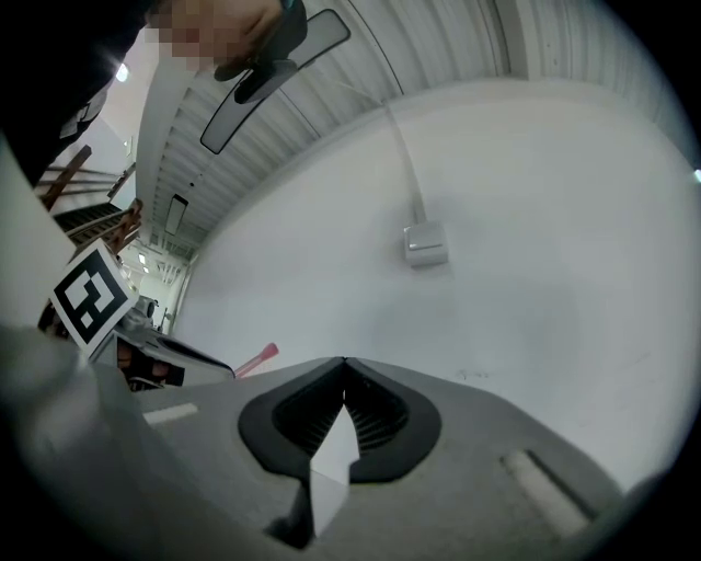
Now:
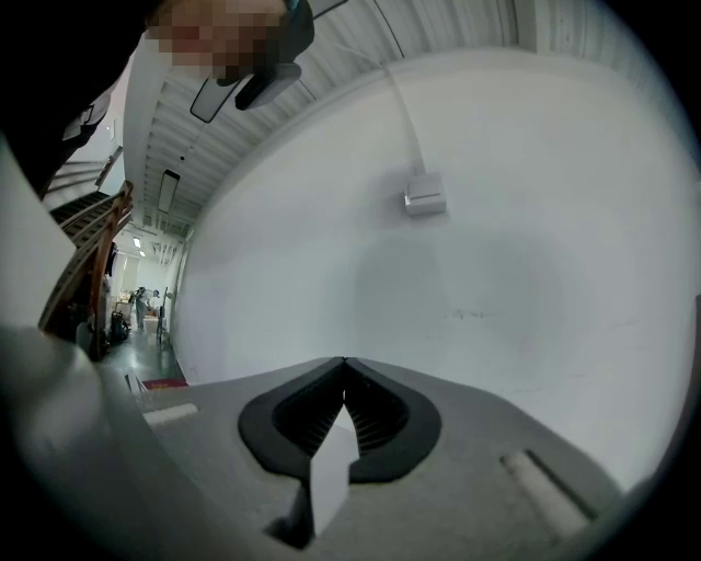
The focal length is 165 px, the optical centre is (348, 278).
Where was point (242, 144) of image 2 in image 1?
[249, 176]
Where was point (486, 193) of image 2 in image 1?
[491, 239]
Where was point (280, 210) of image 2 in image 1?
[281, 249]
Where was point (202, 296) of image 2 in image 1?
[200, 324]
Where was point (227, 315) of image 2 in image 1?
[223, 349]
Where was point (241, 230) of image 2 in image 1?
[243, 264]
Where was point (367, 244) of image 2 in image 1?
[366, 294]
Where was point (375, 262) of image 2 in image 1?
[374, 314]
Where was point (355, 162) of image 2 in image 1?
[356, 204]
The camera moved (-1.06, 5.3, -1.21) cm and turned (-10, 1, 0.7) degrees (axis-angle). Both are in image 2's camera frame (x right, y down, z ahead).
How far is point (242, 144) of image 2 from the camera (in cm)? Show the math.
In image 1: (249, 176)
Lens distortion: too large to triangulate
Depth by eye: about 119.9 cm
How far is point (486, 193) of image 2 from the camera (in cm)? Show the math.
In image 1: (491, 239)
Lens distortion: too large to triangulate
Depth by eye: about 27.5 cm
